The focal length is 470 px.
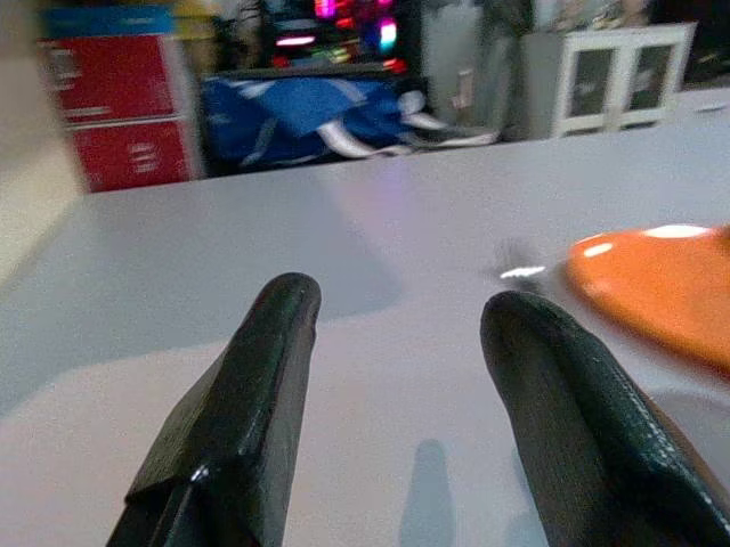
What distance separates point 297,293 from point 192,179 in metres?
0.69

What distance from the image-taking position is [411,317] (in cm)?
33.4

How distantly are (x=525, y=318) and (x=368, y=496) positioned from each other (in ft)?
0.50

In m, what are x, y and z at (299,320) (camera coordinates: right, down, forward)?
(-0.013, 0.008, 0.084)

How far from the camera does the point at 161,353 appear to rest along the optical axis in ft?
1.01

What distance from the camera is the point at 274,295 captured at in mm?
91

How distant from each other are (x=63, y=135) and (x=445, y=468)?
665 millimetres

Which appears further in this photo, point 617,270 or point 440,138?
point 440,138

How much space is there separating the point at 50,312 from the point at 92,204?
0.29 metres

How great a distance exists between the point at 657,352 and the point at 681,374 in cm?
2.1

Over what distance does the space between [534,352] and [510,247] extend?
36.5 cm

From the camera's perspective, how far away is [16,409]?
265 mm

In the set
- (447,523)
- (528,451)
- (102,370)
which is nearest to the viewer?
(528,451)

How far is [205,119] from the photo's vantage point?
80.4 cm

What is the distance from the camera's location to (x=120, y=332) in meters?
0.34

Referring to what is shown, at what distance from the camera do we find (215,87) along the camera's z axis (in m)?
0.78

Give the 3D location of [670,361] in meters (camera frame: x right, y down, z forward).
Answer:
(0.183, 0.054, 0.282)

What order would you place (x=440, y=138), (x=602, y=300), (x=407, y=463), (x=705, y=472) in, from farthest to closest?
(x=440, y=138) > (x=602, y=300) > (x=407, y=463) > (x=705, y=472)

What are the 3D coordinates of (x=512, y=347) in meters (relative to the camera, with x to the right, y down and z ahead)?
(0.028, 0.014, 0.090)

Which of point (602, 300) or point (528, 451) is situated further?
point (602, 300)

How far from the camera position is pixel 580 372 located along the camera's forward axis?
0.07 m

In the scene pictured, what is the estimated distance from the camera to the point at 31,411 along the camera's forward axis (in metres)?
0.26
